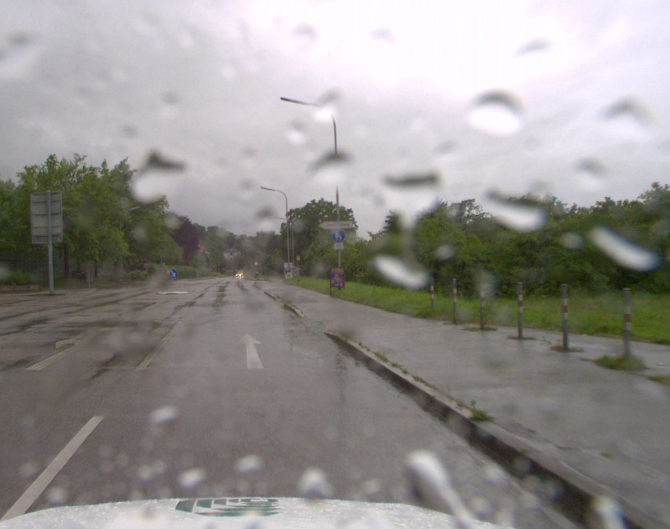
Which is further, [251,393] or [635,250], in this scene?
[635,250]

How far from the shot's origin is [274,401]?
7038mm

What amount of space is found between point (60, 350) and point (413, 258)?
4507 centimetres

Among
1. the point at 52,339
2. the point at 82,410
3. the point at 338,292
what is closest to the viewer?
the point at 82,410

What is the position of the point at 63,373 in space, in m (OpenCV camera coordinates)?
(-3.99, 1.57, 8.54)

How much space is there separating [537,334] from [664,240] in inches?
1965

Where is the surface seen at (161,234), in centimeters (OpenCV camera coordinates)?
(-2255, -383, 7671)

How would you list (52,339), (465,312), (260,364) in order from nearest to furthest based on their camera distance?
(260,364), (52,339), (465,312)

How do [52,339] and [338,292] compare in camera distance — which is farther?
[338,292]

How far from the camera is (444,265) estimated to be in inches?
2170

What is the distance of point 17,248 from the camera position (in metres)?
48.6

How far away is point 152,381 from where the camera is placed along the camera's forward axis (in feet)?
26.5

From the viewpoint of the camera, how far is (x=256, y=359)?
10.0 m

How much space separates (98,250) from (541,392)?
5023 centimetres

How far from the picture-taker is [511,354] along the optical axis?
943 centimetres

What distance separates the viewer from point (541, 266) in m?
56.4

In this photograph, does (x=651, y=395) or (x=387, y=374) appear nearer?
(x=651, y=395)

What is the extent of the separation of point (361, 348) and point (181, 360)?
9.83 ft

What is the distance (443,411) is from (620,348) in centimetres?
431

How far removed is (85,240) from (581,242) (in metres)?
41.7

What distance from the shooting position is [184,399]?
22.9 ft

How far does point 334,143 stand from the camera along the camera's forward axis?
2801cm

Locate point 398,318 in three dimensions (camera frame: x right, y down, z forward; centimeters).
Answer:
(138, 132, 1611)
